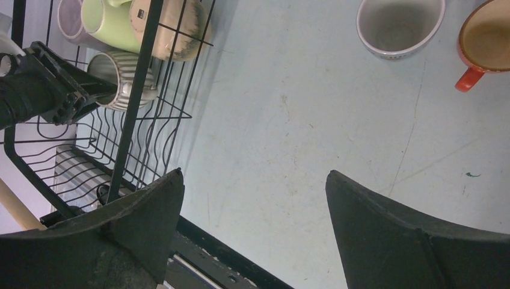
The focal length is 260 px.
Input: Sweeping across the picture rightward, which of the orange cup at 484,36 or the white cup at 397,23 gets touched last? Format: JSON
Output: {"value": "the orange cup"}
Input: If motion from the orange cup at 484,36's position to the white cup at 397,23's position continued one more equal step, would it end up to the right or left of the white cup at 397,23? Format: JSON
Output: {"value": "left"}
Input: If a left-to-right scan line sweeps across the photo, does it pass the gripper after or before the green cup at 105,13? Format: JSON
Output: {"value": "after"}
